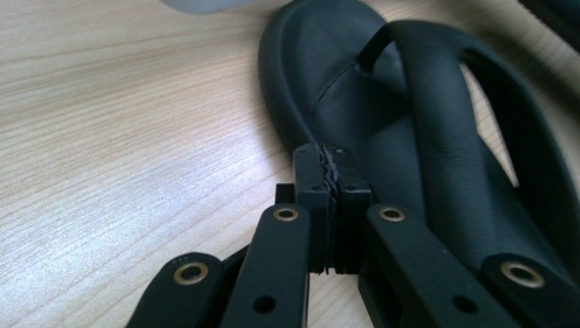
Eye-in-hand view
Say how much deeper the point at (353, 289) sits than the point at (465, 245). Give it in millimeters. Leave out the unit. 46
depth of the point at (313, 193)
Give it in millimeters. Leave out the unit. 80
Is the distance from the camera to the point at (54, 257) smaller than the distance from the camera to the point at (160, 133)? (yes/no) Yes
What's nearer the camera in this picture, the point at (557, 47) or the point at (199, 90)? point at (199, 90)
